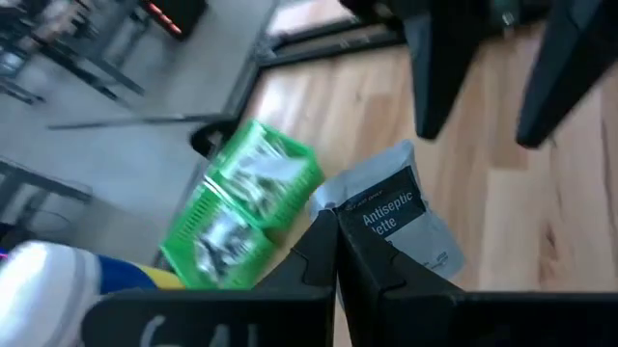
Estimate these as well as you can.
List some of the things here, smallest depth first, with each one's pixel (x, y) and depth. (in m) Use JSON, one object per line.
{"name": "silver foil packet", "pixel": [382, 195], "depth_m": 0.108}
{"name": "green plastic basket", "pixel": [282, 215], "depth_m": 0.386}
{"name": "green plastic basket", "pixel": [179, 248], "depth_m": 0.458}

